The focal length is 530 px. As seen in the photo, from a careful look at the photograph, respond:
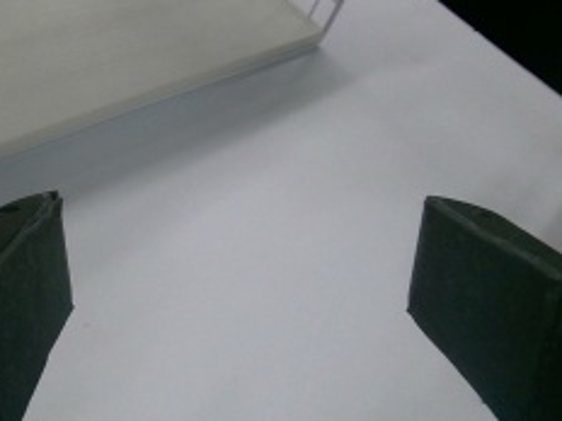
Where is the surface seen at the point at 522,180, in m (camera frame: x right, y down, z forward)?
(0.186, -0.023, 0.443)

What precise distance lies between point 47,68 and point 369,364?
24.1 centimetres

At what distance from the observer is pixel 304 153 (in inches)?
14.14

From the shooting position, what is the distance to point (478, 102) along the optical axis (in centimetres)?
49.2

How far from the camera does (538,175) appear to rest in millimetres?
457

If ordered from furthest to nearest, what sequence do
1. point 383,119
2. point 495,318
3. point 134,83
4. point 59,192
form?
1. point 383,119
2. point 134,83
3. point 59,192
4. point 495,318

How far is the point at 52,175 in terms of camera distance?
0.872 ft

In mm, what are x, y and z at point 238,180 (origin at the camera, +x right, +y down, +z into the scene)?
(-26, -18, 319)

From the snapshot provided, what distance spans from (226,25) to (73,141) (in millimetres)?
157

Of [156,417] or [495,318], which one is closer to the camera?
[495,318]

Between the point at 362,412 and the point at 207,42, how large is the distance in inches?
10.02

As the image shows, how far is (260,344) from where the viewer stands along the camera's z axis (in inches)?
10.13

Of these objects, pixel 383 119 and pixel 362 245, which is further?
pixel 383 119

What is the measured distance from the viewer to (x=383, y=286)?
31.5 centimetres

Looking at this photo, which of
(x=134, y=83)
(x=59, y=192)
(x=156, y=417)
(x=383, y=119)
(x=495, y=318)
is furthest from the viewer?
(x=383, y=119)

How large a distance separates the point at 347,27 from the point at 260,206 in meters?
0.240

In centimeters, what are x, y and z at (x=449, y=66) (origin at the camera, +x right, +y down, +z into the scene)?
(15.1, -13.1, 51.3)

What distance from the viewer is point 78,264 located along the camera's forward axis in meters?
0.241

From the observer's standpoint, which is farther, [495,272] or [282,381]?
[282,381]

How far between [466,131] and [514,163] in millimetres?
46

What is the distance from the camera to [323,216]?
330 mm

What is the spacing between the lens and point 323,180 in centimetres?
35.0

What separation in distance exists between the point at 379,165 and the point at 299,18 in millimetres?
140
